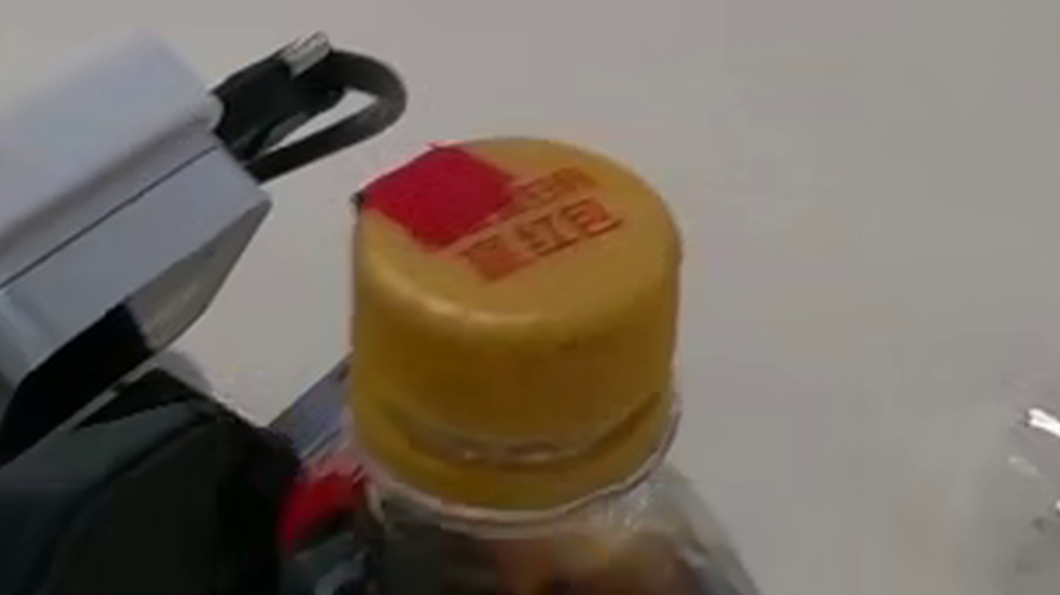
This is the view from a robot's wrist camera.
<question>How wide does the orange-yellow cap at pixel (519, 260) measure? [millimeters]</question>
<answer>27</answer>
